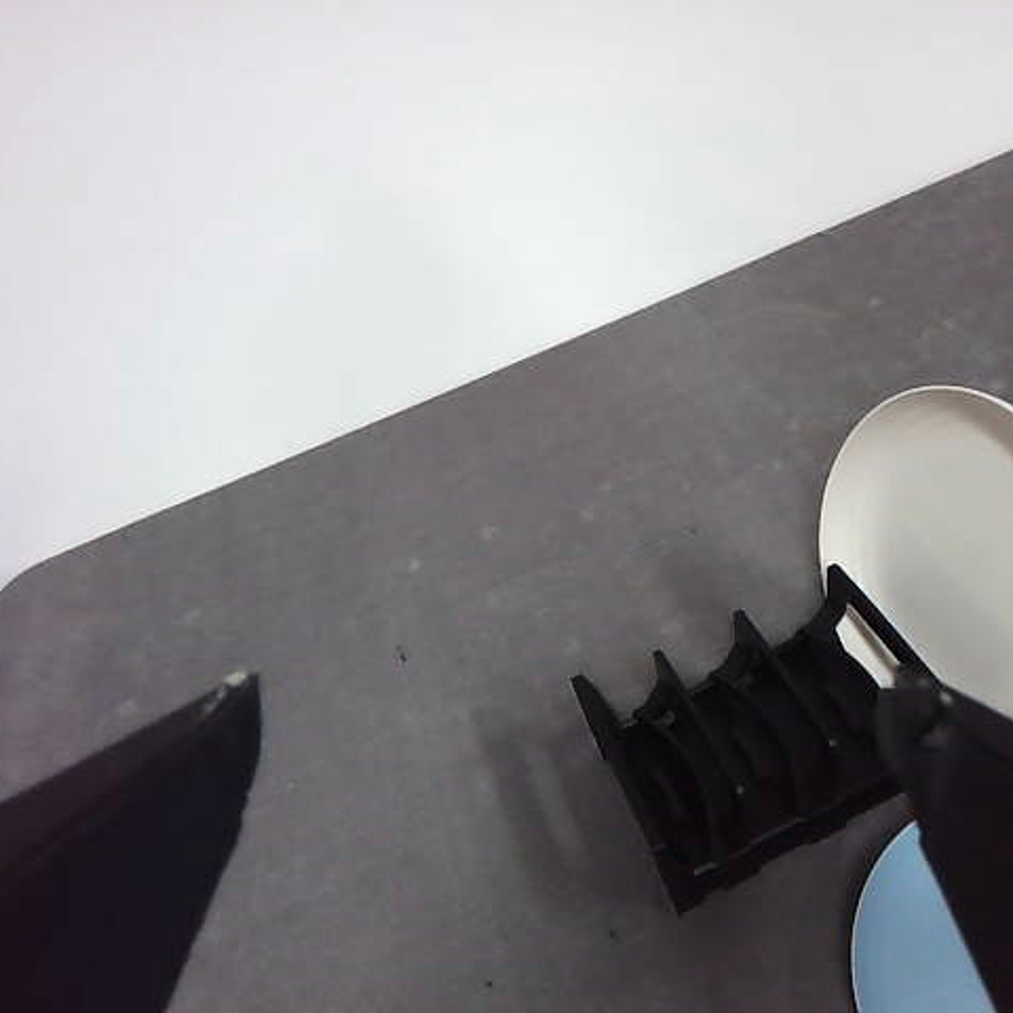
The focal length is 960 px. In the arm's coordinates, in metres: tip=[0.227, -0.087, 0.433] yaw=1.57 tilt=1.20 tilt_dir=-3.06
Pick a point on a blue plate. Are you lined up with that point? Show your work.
Blue plate: at (908, 950)
Going straight down, the gripper lands: below the image
Offset right in the image ~ 0.080 m
Offset up in the image ~ 0.130 m
Image right, in the arm's axes = (cos(yaw), sin(yaw)) = (cos(1.57), sin(1.57)) = (0.001, 1.000)
Image up, in the arm's axes = (-sin(yaw), cos(yaw)) = (-1.000, 0.001)
Move = offset right * image right + offset up * image up = 0.080 * (0.001, 1.000) + 0.130 * (-1.000, 0.001) = (-0.130, 0.080) m
Goal = tip + move = (0.227, -0.087) + (-0.130, 0.080) = (0.097, -0.007) m
Length of the move = sqrt((-0.130)**2 + 0.080**2) = 0.153 m
Lined up (within 0.02 m)? 0.153 >= 0.02, so no
